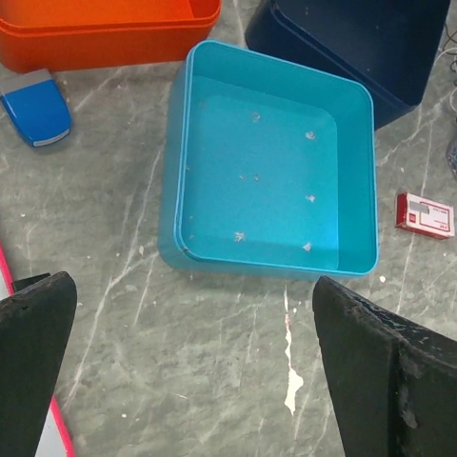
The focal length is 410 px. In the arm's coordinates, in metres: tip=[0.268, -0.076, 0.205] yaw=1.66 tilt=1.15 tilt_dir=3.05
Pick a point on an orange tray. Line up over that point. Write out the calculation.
Orange tray: at (57, 35)
Where the gripper would land: (113, 303)
Gap right in the image ~ -0.059 m
Gap up in the image ~ 0.189 m
Image right, in the arm's axes = (cos(yaw), sin(yaw)) = (cos(1.66), sin(1.66)) = (-0.089, 0.996)
Image up, in the arm's axes = (-sin(yaw), cos(yaw)) = (-0.996, -0.089)
Move = gap right * image right + gap up * image up = -0.059 * (-0.089, 0.996) + 0.189 * (-0.996, -0.089) = (-0.183, -0.076) m
New position = tip + move = (0.268, -0.076) + (-0.183, -0.076) = (0.085, -0.152) m
Length of the move = sqrt((-0.183)**2 + (-0.076)**2) = 0.198 m
Lined up before moving (within 0.02 m)? 0.198 >= 0.02, so no
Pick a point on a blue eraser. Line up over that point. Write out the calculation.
Blue eraser: at (32, 99)
Where the gripper would land: (113, 303)
Gap right in the image ~ -0.074 m
Gap up in the image ~ 0.150 m
Image right, in the arm's axes = (cos(yaw), sin(yaw)) = (cos(1.66), sin(1.66)) = (-0.089, 0.996)
Image up, in the arm's axes = (-sin(yaw), cos(yaw)) = (-0.996, -0.089)
Move = gap right * image right + gap up * image up = -0.074 * (-0.089, 0.996) + 0.150 * (-0.996, -0.089) = (-0.143, -0.087) m
New position = tip + move = (0.268, -0.076) + (-0.143, -0.087) = (0.125, -0.163) m
Length of the move = sqrt((-0.143)**2 + (-0.087)**2) = 0.167 m
Lined up before moving (within 0.02 m)? 0.167 >= 0.02, so no
